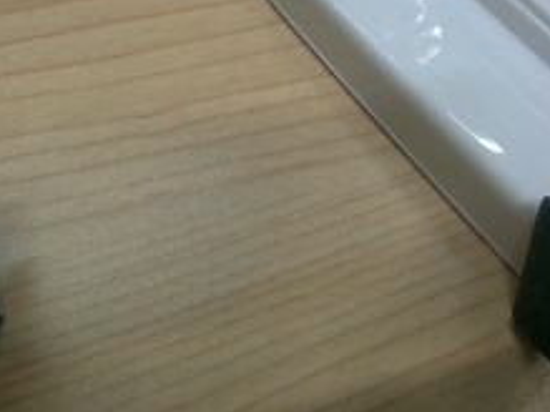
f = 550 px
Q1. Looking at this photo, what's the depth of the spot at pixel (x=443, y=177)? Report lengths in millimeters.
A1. about 112 mm

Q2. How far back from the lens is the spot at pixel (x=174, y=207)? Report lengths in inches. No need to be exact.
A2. about 4 in

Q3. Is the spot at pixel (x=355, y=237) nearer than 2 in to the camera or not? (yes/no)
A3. no

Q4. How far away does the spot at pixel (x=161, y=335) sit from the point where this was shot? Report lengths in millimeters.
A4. about 97 mm

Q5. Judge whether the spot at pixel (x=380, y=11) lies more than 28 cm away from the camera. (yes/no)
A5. no

